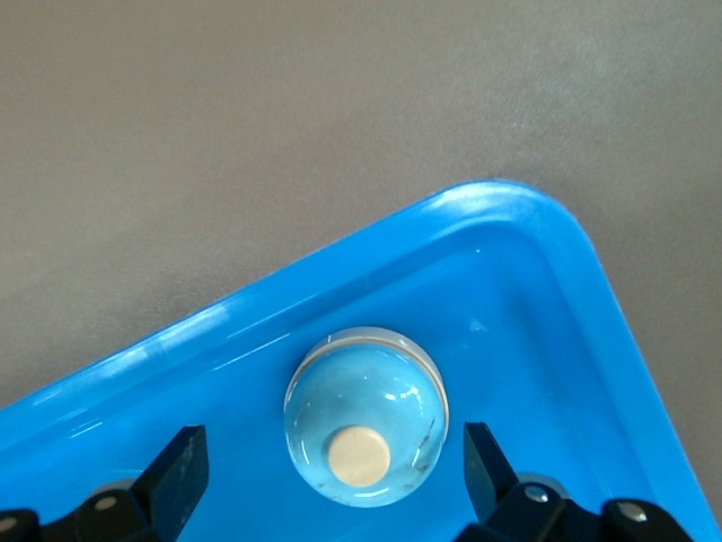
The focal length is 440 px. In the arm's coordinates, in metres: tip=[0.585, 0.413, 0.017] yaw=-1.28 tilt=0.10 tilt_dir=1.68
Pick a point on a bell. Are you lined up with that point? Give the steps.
Bell: pixel (364, 417)
Where the gripper would land: (334, 431)
Gap right in the picture ≈ 0.013 m
Gap up in the picture ≈ 0.015 m
Picture right, in the arm's axes = (cos(yaw), sin(yaw)) = (cos(-1.28), sin(-1.28)) = (0.287, -0.958)
Picture up, in the arm's axes = (-sin(yaw), cos(yaw)) = (0.958, 0.287)
Move = gap right * picture right + gap up * picture up = 0.013 * (0.287, -0.958) + 0.015 * (0.958, 0.287) = (0.018, -0.008) m
Target = tip + move = (0.585, 0.413) + (0.018, -0.008) = (0.603, 0.405) m
Length of the move = sqrt(0.018^2 + (-0.008)^2) = 0.01970 m
Lined up (within 0.02 m)? 0.01970 < 0.02, so yes
